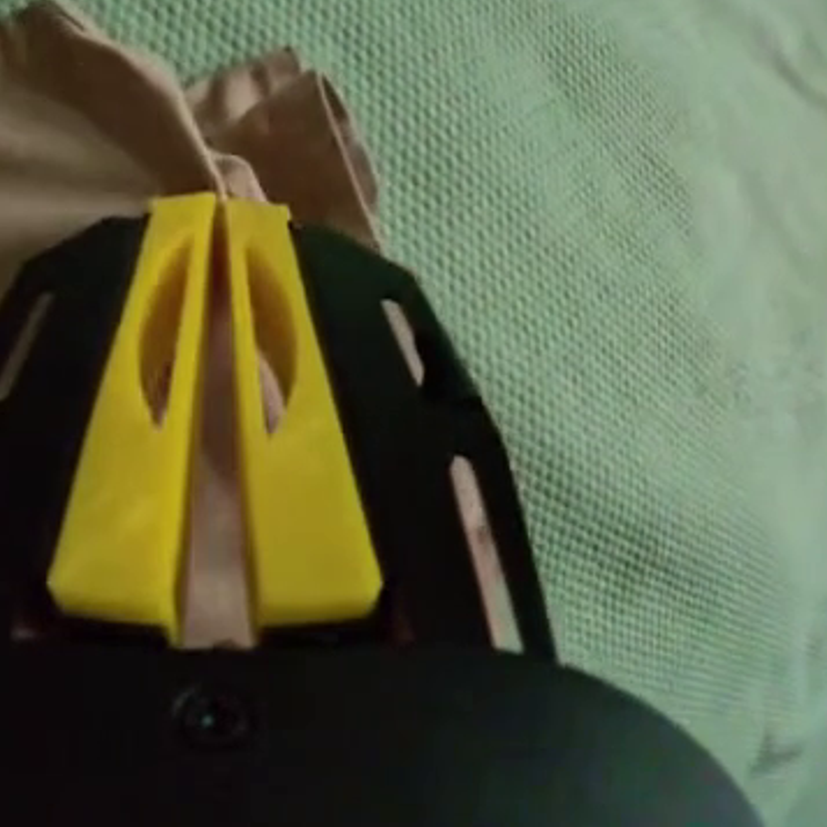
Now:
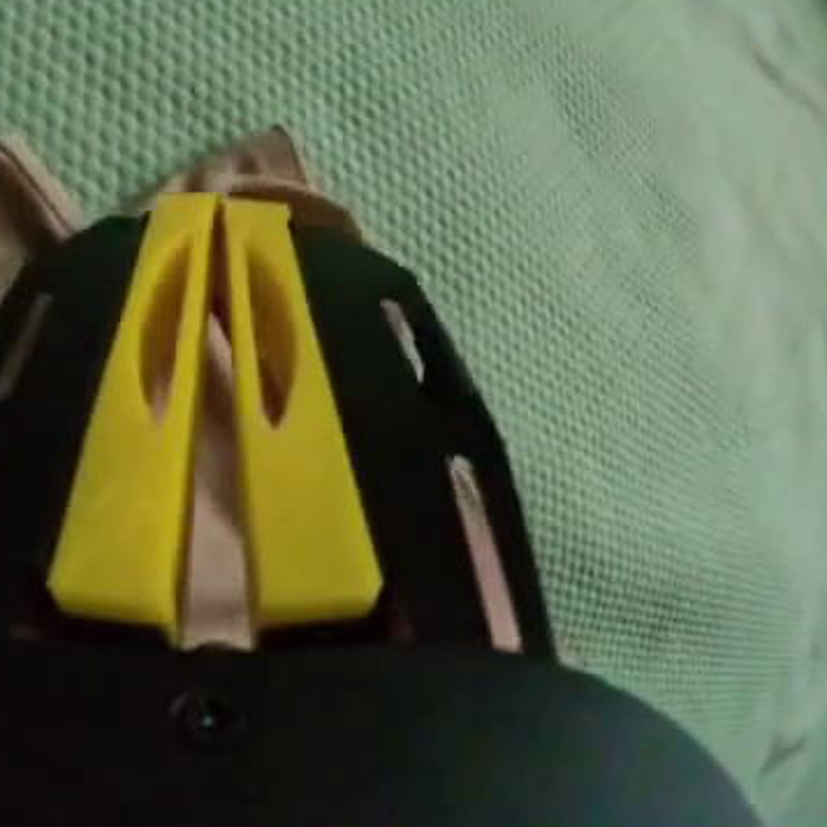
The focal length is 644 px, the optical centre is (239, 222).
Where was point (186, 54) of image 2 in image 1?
out of view
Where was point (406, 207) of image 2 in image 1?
[397, 130]
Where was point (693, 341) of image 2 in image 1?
[680, 297]
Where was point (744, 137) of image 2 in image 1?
[753, 129]
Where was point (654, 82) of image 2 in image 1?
[652, 63]
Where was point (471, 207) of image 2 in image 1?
[454, 136]
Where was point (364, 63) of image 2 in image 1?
[368, 14]
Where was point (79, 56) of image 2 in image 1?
out of view
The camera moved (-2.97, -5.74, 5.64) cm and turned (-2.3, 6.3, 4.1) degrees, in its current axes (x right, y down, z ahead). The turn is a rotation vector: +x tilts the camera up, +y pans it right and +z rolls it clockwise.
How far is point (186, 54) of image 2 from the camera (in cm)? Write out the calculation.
Match in image 1: out of view, so can't triangulate
Depth ~ 23.4 cm
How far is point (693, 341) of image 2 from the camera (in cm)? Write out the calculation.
Match in image 1: (680, 297)
Lens distortion: too large to triangulate
Depth ~ 32.7 cm
